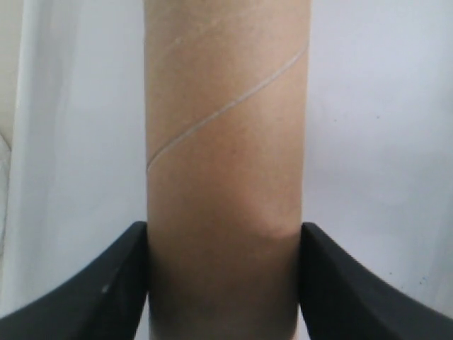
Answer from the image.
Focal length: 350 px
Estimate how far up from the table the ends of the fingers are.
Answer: 2.4cm
